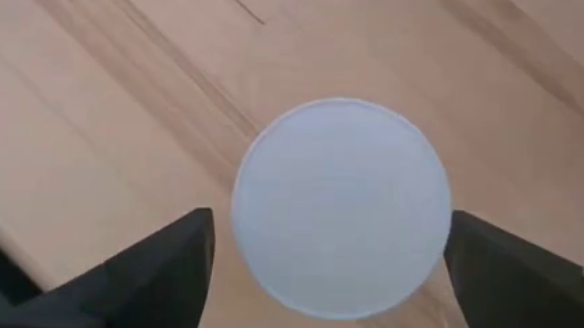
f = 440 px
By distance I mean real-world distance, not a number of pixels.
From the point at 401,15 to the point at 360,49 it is 0.8 inches.
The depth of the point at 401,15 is 6.4 inches.
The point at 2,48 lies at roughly 6.4 inches from the camera.
